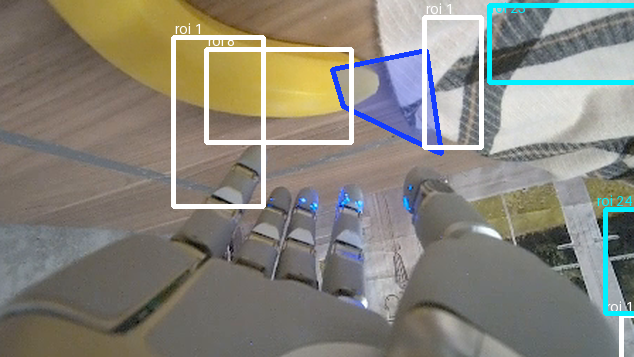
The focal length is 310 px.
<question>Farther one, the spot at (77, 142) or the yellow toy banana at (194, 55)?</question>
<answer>spot at (77, 142)</answer>
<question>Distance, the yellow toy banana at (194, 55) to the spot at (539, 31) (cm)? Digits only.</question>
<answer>19.4</answer>
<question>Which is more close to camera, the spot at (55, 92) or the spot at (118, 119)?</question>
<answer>spot at (55, 92)</answer>
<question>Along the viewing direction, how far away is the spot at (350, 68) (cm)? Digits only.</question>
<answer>17.5</answer>
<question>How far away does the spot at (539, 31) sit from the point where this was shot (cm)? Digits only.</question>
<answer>19.1</answer>
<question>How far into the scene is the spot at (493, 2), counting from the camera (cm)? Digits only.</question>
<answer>14.1</answer>
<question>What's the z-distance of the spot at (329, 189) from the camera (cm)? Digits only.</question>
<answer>48.6</answer>
